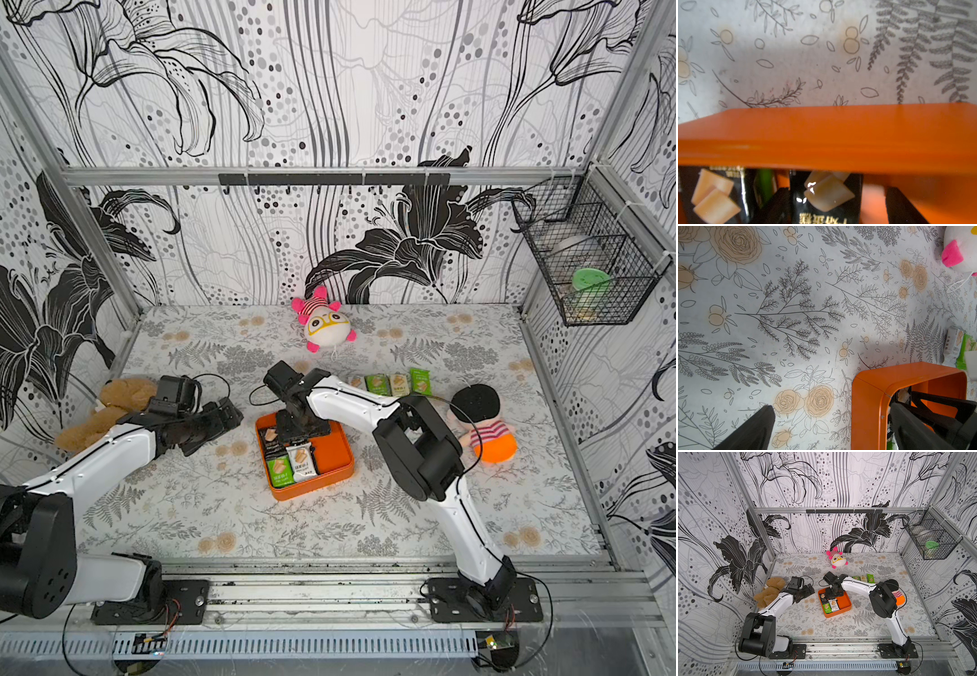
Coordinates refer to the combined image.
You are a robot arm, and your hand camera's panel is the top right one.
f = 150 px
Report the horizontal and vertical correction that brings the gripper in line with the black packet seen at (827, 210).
0.7 centimeters left / 0.0 centimeters down.
